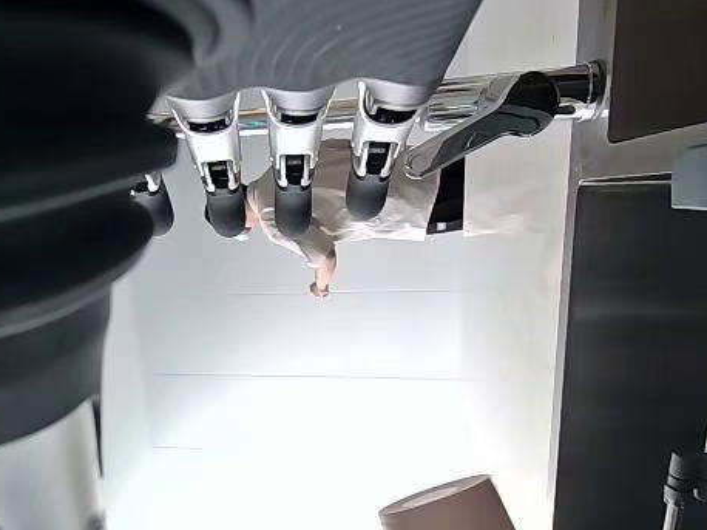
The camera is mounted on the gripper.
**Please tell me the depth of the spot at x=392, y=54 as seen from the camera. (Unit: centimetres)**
roughly 9.0cm

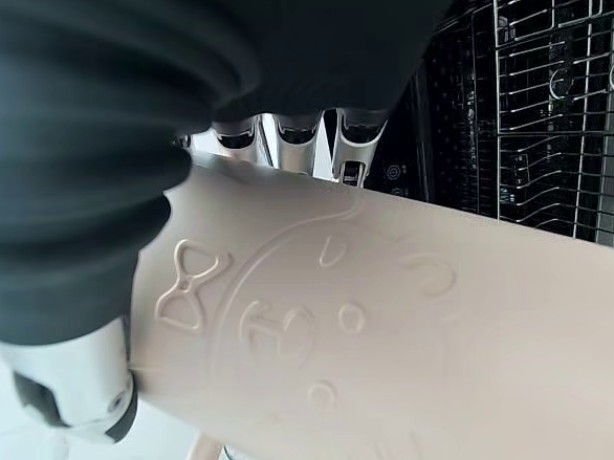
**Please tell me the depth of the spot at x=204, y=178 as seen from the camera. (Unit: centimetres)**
roughly 9.9cm

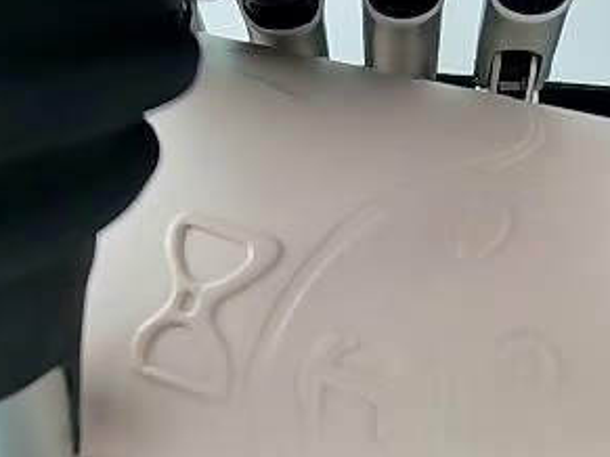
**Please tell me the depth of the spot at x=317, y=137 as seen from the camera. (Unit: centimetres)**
roughly 10.7cm

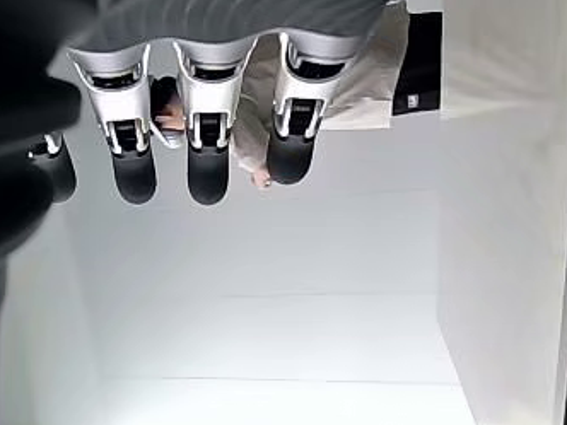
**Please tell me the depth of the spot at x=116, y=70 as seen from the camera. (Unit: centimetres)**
roughly 13.5cm

